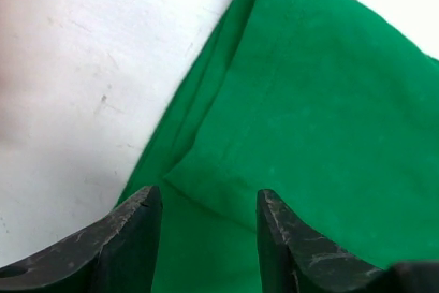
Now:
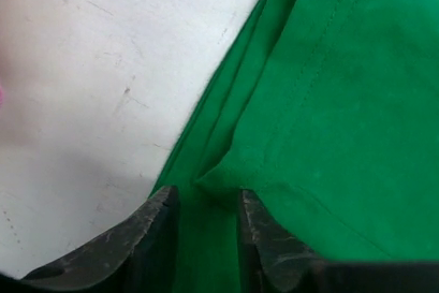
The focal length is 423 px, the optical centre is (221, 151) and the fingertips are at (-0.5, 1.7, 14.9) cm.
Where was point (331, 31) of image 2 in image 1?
[280, 45]
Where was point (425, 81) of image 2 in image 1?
[367, 87]
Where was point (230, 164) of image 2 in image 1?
[192, 160]
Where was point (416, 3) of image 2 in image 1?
[353, 19]
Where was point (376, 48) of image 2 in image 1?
[321, 59]
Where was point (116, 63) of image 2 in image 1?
[95, 74]
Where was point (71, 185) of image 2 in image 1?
[54, 181]
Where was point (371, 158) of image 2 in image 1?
[320, 156]
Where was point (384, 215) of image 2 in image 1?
[333, 206]
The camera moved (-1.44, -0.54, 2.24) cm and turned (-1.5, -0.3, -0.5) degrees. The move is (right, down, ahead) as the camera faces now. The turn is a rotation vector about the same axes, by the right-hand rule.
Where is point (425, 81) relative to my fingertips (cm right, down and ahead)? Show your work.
Match in image 1: (367, 87)
Lens distortion: small
With the camera's turn undone = (367, 87) rotated by (1.5, 0.3, 0.5) degrees = (371, 77)
Shift in x = 371 - 425 = -54 px
Pixels from centre = 371 - 221 = 150 px
Depth = (focal length * move right - pixels from centre * move ahead) / shift = (423 * (-1.44) - 150 * 2.24) / (-54) = (-609.12 - 336) / (-54) = -945.12 / (-54) = 17.5 cm
Right of the camera = (x - centre x) * depth / focal length = (425 - 221) * 17.5 / 423 = 8.4 cm
Down from the camera = (y - centre y) * depth / focal length = (81 - 151) * 17.5 / 423 = -2.9 cm
From the fingertips = (right, down, depth) - fingertips = (8.4, -2.9, 17.5) - (-0.5, 1.7, 14.9) = (8.9, -4.6, 2.6) cm
Between the fingers? no
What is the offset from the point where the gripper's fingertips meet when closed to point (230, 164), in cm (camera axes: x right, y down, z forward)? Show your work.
Match in image 1: (192, 160)
Lens distortion: small
With the camera's turn undone = (192, 160) rotated by (1.5, 0.3, 0.5) degrees = (194, 149)
Shift in x = 194 - 230 = -36 px
Pixels from centre = 194 - 221 = -27 px
Depth = (focal length * move right - pixels from centre * move ahead) / shift = (423 * (-1.44) - (-27) * 2.24) / (-36) = (-609.12 - (-60.48)) / (-36) = -548.64 / (-36) = 15.2 cm
Right of the camera = (x - centre x) * depth / focal length = (230 - 221) * 15.2 / 423 = 0.3 cm
Down from the camera = (y - centre y) * depth / focal length = (164 - 151) * 15.2 / 423 = 0.5 cm
From the fingertips = (right, down, depth) - fingertips = (0.3, 0.5, 15.2) - (-0.5, 1.7, 14.9) = (0.8, -1.2, 0.3) cm
Between the fingers? maybe
